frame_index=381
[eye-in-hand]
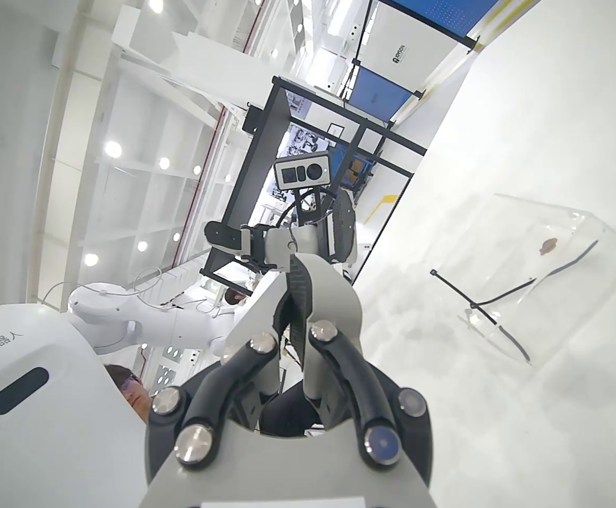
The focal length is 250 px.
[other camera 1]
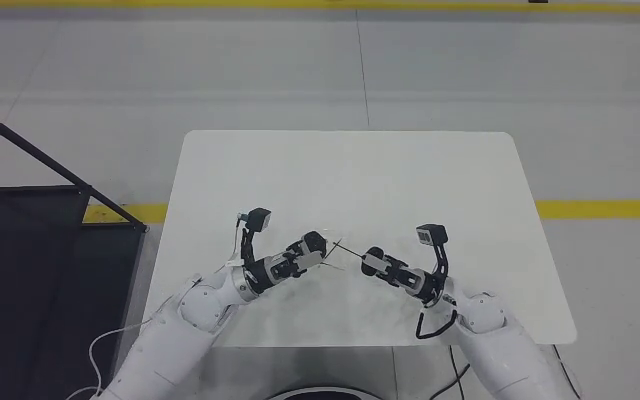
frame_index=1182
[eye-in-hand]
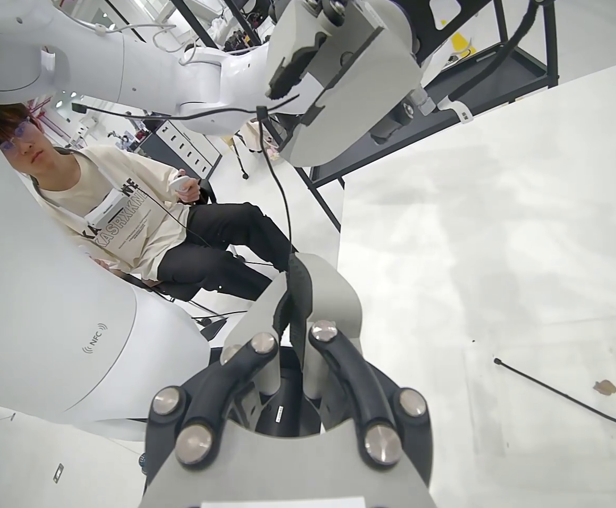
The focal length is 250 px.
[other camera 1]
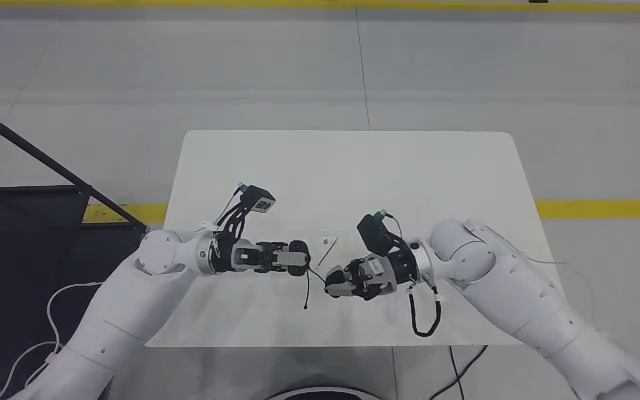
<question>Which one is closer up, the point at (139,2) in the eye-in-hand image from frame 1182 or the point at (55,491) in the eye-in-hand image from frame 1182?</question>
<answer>The point at (55,491) in the eye-in-hand image from frame 1182 is closest.</answer>
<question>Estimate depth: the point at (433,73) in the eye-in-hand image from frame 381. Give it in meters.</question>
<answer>Roughly 2.29 meters.</answer>
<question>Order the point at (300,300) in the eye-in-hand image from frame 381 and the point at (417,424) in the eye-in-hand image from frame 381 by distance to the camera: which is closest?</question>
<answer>It looks like the point at (417,424) in the eye-in-hand image from frame 381 is nearer.</answer>
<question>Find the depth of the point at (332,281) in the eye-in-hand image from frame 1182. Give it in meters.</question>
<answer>It's 0.09 meters away.</answer>
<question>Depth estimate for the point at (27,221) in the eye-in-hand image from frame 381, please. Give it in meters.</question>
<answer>Around 2.12 meters.</answer>
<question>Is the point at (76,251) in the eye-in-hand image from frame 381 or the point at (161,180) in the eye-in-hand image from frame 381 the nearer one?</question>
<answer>Closer: the point at (76,251) in the eye-in-hand image from frame 381</answer>
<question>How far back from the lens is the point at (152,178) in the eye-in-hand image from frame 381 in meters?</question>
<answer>About 3.25 meters from the camera.</answer>
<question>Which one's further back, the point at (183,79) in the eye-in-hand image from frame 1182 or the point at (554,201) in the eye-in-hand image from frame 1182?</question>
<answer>The point at (183,79) in the eye-in-hand image from frame 1182 sits farther back.</answer>
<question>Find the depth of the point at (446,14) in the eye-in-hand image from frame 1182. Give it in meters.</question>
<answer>Approximately 0.15 meters.</answer>
